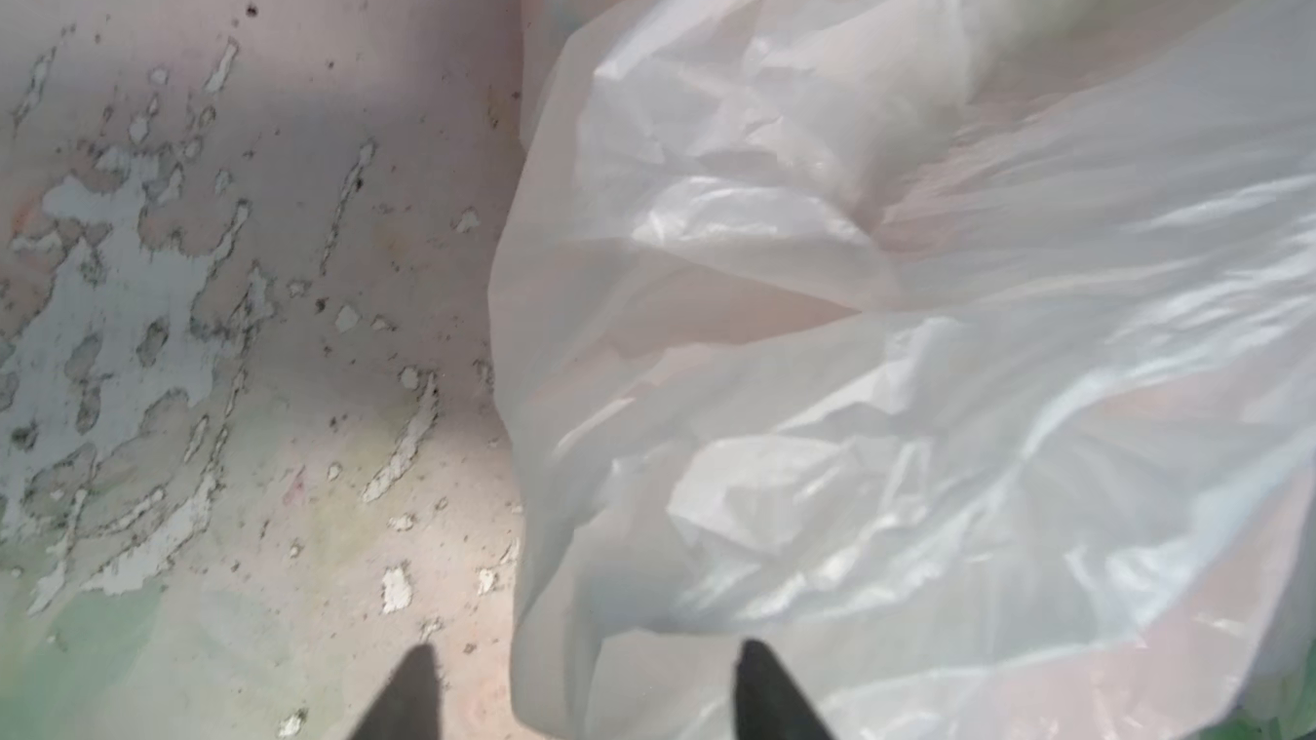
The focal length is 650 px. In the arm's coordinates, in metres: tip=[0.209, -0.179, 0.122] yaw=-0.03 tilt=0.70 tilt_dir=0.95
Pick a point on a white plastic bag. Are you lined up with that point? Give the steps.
White plastic bag: pixel (1030, 129)
Spot straight below the gripper: (420, 491)
Gap right in the image ~ 0.089 m
Gap up in the image ~ 0.081 m
Image right, in the arm's axes = (cos(yaw), sin(yaw)) = (cos(-0.03), sin(-0.03)) = (1.000, -0.030)
Image up, in the arm's axes = (-sin(yaw), cos(yaw)) = (0.030, 1.000)
Move = gap right * image right + gap up * image up = 0.089 * (1.000, -0.030) + 0.081 * (0.030, 1.000) = (0.091, 0.078) m
Target = tip + move = (0.209, -0.179) + (0.091, 0.078) = (0.300, -0.101) m
Length of the move = sqrt(0.091**2 + 0.078**2) = 0.120 m
Lined up (within 0.02 m)? 0.120 >= 0.02, so no
